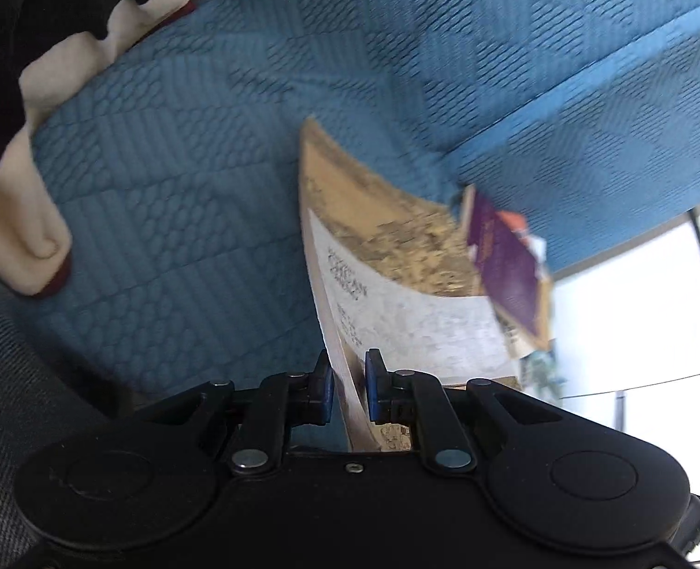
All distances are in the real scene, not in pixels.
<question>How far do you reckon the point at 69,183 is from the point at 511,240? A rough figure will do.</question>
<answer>50 centimetres</answer>
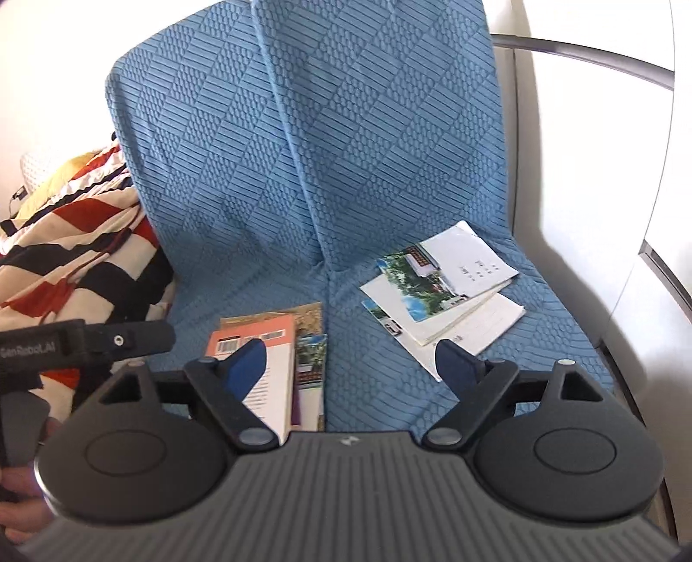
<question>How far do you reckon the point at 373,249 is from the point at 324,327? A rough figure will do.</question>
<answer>16 centimetres</answer>
